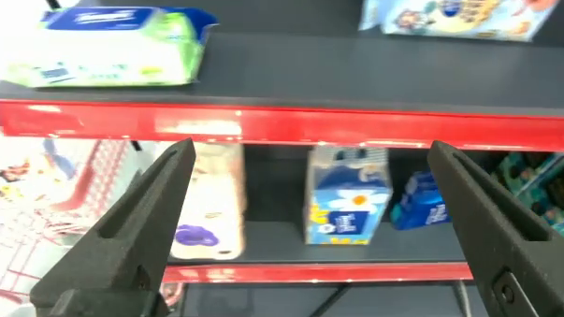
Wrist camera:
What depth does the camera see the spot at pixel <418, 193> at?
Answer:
590 millimeters
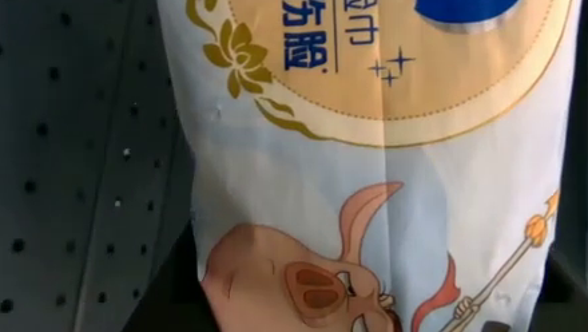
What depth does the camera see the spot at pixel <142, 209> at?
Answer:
252 millimeters
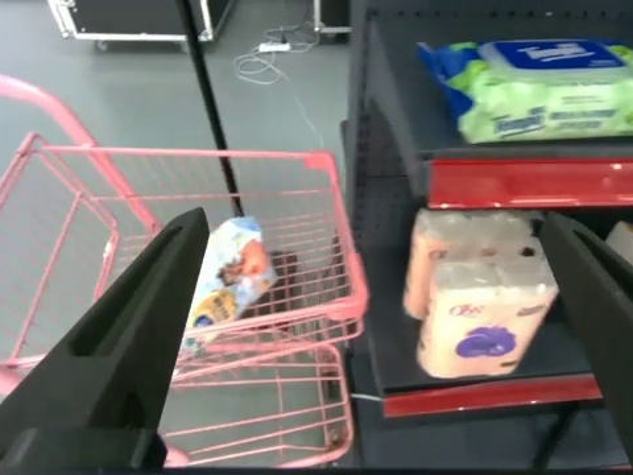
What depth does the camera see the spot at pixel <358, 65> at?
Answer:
572 millimeters
